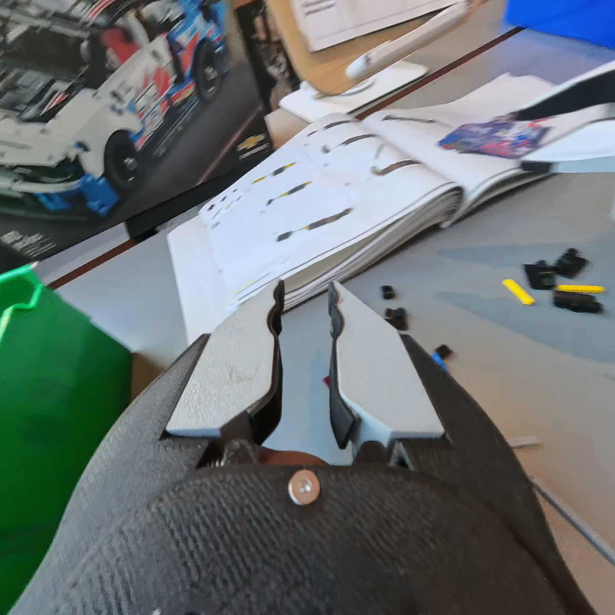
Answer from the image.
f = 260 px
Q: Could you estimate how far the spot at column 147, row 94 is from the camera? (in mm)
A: Close to 296 mm.
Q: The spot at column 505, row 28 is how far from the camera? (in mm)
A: It's 471 mm away.
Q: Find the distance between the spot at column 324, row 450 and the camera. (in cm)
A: The spot at column 324, row 450 sits about 16.6 cm away.
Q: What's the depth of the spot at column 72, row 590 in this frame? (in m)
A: About 0.039 m.
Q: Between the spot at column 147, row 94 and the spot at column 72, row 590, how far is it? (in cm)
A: Looks like 41.3 cm.
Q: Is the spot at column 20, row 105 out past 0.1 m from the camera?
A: yes
